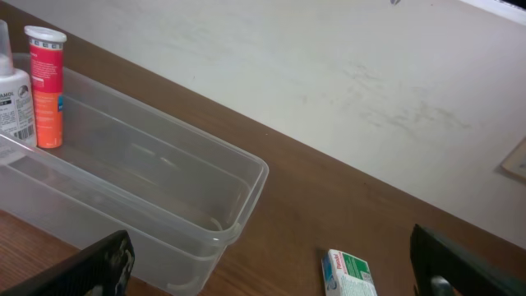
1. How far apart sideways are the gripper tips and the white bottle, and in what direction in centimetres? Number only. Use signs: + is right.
-25.3
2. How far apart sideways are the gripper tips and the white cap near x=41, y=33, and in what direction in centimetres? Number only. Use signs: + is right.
-22.5
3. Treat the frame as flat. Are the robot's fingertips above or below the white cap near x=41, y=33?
below
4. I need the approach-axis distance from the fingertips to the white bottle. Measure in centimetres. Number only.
18.9
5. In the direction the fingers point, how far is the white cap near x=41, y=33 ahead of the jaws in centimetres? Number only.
22.0
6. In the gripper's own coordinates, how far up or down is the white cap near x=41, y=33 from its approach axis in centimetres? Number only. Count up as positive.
6.5
